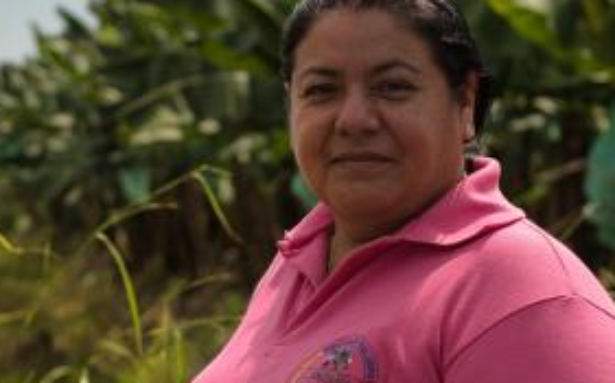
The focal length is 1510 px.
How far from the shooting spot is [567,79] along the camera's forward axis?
7.01 metres

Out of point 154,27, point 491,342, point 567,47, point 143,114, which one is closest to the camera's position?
point 491,342

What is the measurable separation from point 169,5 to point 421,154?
5.90 metres

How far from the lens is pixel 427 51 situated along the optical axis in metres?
1.45

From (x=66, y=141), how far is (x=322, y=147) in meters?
12.8

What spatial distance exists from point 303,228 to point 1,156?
52.6 feet

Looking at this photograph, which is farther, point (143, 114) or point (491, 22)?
point (143, 114)

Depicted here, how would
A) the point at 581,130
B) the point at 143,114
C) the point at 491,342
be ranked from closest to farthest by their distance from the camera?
1. the point at 491,342
2. the point at 581,130
3. the point at 143,114

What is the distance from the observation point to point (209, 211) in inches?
437

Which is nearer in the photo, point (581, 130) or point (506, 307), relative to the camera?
point (506, 307)

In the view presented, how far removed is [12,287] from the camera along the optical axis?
34.8 feet

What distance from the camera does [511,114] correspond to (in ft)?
25.2

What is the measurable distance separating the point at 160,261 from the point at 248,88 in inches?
158

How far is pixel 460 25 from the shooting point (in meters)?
1.50

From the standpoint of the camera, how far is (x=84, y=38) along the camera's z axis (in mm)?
16100

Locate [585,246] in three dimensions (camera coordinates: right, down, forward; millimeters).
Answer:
(1348, 268, 7435)

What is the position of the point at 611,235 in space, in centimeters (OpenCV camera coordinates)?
(122, 18, 617)

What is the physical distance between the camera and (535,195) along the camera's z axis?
21.5 feet

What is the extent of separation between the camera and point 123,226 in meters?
12.3

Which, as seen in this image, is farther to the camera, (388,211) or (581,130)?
(581,130)

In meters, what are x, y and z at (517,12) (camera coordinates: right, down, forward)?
(0.82, -0.70, 6.01)

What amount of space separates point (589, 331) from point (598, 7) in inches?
203

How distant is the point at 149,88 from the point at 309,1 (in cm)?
737
